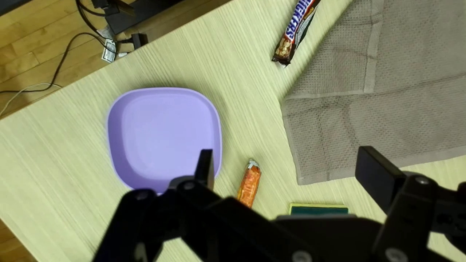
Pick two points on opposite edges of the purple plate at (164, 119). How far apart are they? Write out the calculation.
Real span ≈ 18.3 cm
Edges: (108, 145), (221, 134)
Span in the image = √((221 − 108)² + (145 − 134)²) = 114 px
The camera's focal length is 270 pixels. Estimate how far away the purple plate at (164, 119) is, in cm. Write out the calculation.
Distance from the camera = focal length × real span ÷ span in the image = 270 × 18.3 ÷ 114 = 43.3 cm
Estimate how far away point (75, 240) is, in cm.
50.9
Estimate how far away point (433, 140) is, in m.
0.484
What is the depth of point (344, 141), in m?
0.481
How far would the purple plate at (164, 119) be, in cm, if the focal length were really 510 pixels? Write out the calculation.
Distance from the camera = focal length × real span ÷ span in the image = 510 × 18.3 ÷ 114 = 81.9 cm
